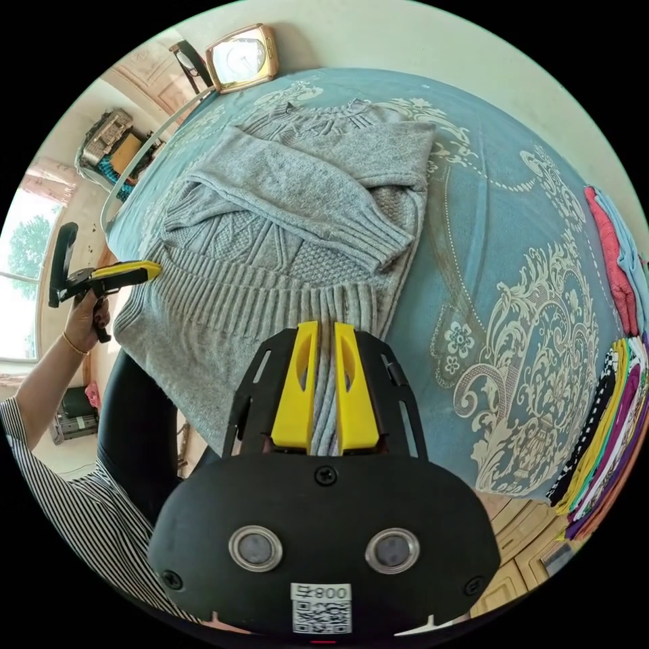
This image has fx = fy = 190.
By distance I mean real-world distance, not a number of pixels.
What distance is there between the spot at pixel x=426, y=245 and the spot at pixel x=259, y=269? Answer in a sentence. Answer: The spot at pixel x=259, y=269 lies at a distance from the spot at pixel x=426, y=245 of about 203 millimetres.
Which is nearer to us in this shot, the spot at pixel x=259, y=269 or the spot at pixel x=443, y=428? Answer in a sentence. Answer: Between the spot at pixel x=259, y=269 and the spot at pixel x=443, y=428, the one closer to the camera is the spot at pixel x=443, y=428.
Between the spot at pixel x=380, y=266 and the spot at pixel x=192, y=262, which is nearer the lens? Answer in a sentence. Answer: Looking at the spot at pixel x=192, y=262 and the spot at pixel x=380, y=266, the camera sits closer to the spot at pixel x=380, y=266.
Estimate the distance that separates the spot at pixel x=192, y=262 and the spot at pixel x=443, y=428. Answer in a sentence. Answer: The distance separating the spot at pixel x=192, y=262 and the spot at pixel x=443, y=428 is roughly 405 millimetres.
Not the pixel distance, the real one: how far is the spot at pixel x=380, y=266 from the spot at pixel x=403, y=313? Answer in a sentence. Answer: The direct distance between the spot at pixel x=380, y=266 and the spot at pixel x=403, y=313 works out to 56 millimetres.
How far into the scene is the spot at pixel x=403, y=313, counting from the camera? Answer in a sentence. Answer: Relative to the camera, the spot at pixel x=403, y=313 sits at a depth of 191 millimetres.
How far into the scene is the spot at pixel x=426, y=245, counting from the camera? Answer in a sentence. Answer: The spot at pixel x=426, y=245 has a depth from the camera of 193 millimetres.
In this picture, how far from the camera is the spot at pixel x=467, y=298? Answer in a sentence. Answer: In this image, the depth of the spot at pixel x=467, y=298 is roughly 180 millimetres.
